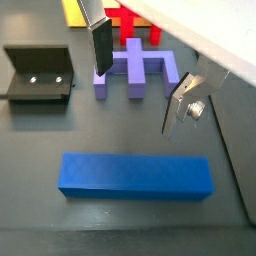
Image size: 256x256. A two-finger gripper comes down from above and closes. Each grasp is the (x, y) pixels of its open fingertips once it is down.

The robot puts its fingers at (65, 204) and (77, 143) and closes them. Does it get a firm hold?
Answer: No

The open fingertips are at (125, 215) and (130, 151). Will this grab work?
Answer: Yes

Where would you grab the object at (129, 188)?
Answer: [[130, 150], [134, 216]]

